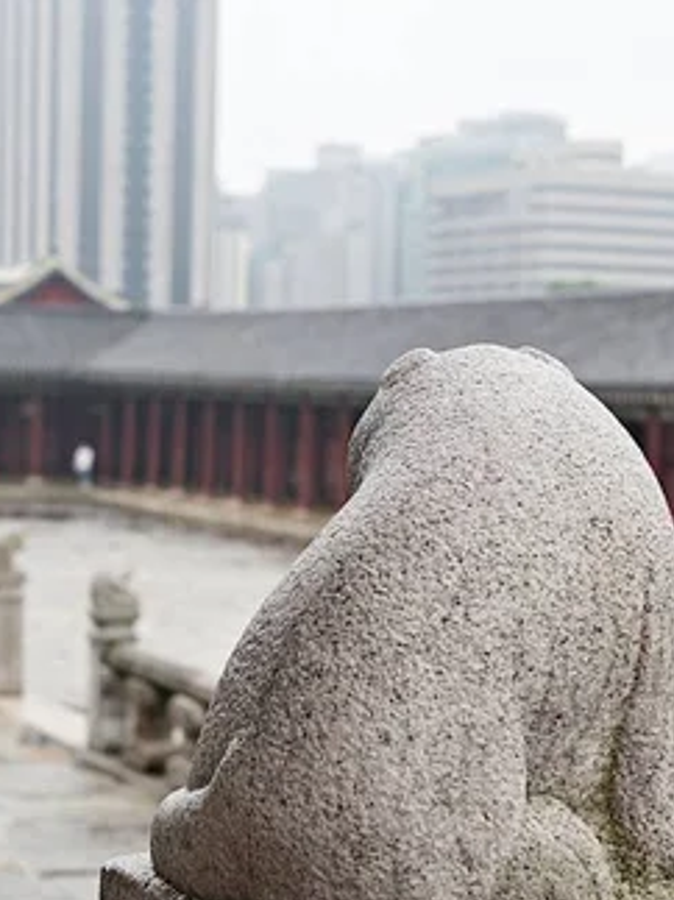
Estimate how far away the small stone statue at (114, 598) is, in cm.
1148.4
